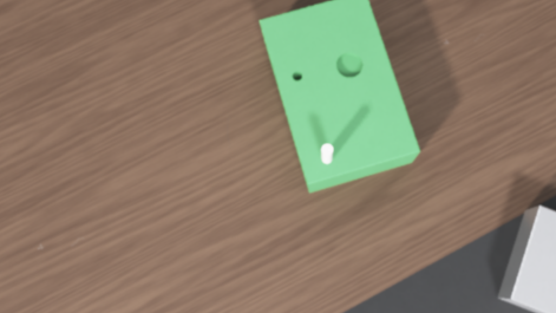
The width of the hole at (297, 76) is 0.5 cm.
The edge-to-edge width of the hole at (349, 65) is 1.4 cm.
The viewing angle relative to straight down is 13 deg.
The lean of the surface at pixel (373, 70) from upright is 90 deg.
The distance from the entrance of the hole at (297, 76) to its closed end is 0.8 cm.
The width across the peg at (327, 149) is 0.5 cm.
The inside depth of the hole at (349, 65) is 0.4 cm.
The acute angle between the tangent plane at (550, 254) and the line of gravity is 90 deg.
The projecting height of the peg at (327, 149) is 2.1 cm.
